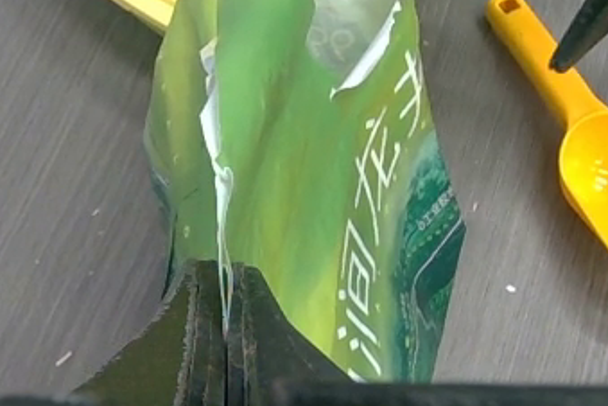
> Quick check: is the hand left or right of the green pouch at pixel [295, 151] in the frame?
Left
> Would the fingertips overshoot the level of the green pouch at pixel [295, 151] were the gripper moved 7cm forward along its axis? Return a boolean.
True
